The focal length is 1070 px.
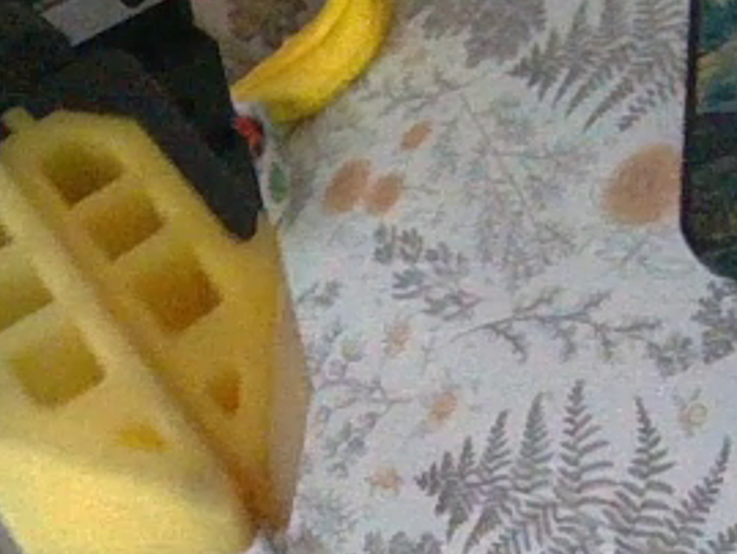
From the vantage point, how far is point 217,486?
12.6 cm

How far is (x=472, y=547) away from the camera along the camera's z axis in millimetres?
446

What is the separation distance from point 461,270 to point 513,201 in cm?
4.2

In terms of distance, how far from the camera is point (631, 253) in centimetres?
46.5

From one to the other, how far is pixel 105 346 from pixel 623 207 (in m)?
0.380

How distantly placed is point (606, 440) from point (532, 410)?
0.135ft

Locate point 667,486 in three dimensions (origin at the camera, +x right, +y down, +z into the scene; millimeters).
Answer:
(106, 75, 398)

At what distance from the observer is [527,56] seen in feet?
1.920

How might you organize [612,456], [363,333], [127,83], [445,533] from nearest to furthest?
[127,83], [612,456], [445,533], [363,333]

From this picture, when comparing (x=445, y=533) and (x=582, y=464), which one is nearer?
(x=582, y=464)

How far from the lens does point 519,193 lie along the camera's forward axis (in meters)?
0.535

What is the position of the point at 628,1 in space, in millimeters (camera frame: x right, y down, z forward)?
(128, -137, 549)

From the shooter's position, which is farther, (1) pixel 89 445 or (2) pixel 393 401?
(2) pixel 393 401

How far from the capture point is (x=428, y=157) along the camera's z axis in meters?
0.603

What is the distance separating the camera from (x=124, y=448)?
4.99 inches

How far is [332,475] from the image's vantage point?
52.7cm

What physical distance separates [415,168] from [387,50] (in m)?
0.123

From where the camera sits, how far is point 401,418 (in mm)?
514

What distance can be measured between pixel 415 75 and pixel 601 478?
1.029ft

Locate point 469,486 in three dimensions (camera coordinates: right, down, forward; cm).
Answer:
(4.2, 8.9, 46.3)

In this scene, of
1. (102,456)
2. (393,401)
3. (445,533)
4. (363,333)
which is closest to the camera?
(102,456)

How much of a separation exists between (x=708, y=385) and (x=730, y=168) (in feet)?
0.340

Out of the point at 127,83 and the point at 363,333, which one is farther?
the point at 363,333
